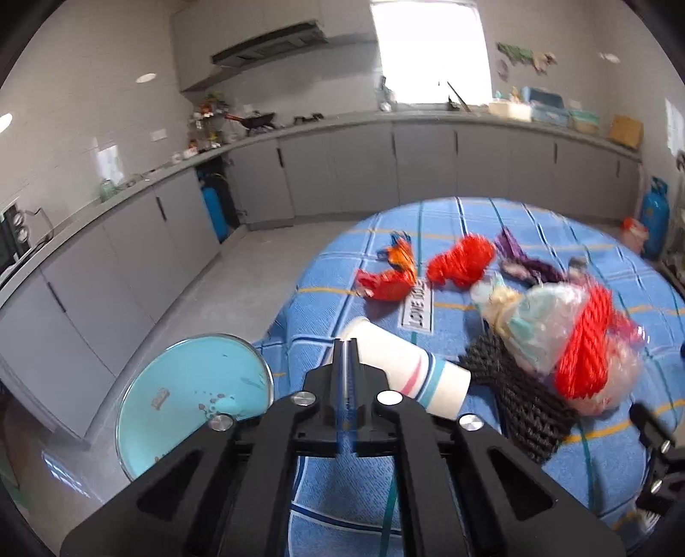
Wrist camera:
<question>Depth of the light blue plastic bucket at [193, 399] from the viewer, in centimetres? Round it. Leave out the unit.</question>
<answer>33</answer>
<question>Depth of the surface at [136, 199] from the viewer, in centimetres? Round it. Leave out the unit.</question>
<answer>100</answer>
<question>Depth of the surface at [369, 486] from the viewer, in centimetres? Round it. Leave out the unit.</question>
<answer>14</answer>
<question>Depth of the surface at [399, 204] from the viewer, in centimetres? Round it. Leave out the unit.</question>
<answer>185</answer>
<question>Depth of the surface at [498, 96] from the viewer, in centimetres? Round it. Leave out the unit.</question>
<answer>155</answer>
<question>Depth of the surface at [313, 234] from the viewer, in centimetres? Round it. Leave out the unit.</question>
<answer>193</answer>
